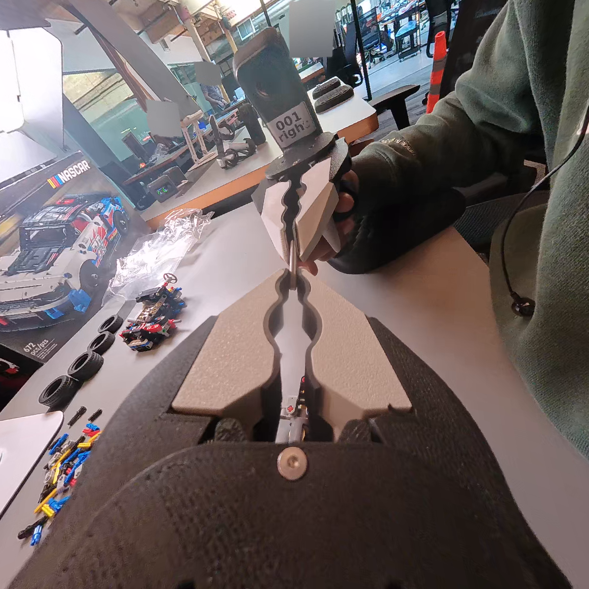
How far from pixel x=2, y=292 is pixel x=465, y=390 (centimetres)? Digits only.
70.3

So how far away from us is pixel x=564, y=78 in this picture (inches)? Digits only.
7.1

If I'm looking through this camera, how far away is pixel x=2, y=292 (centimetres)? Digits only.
44.4

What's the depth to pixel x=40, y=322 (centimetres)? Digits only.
48.5

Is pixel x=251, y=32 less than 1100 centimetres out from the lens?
yes

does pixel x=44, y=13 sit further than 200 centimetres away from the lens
yes

